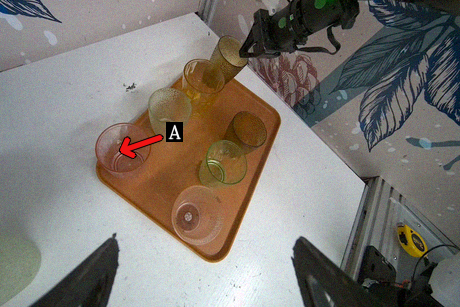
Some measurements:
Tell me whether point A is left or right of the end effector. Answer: left
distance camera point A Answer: 32.3 cm
